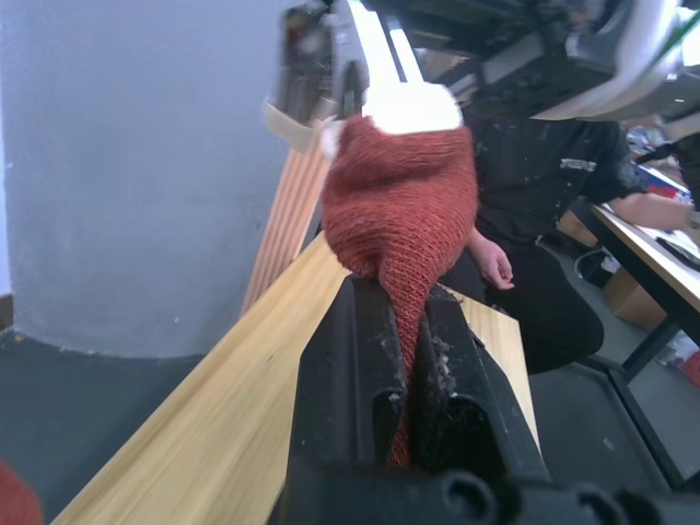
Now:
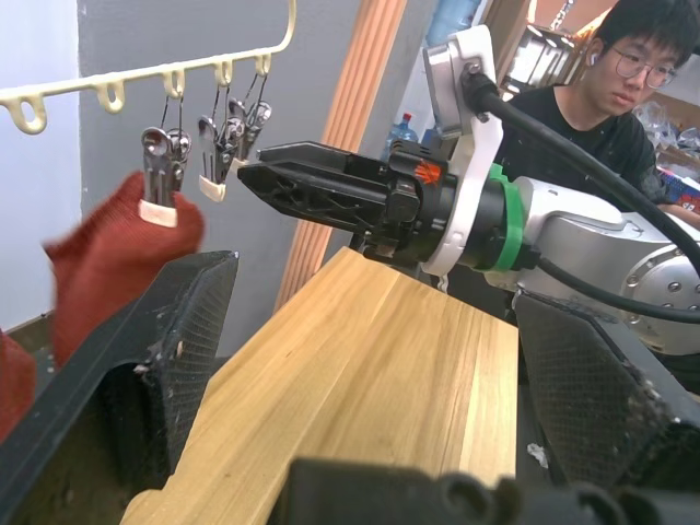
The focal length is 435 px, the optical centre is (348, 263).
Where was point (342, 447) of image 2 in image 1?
hidden
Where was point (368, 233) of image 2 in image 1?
moved
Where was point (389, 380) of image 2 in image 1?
hidden
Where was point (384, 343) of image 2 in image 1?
hidden
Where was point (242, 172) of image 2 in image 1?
moved
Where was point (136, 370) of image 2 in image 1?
on the gripper
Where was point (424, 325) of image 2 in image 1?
hidden
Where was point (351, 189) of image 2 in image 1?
moved
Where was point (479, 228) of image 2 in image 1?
moved
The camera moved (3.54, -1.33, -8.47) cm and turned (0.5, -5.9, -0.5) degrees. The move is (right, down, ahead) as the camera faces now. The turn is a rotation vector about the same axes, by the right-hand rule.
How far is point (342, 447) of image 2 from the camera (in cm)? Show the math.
Same point in image 1: hidden, so can't triangulate
Estimated depth ≈ 38.9 cm
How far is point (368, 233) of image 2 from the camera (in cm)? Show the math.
Same point in image 1: it moved, so can't triangulate
Estimated depth ≈ 20.8 cm
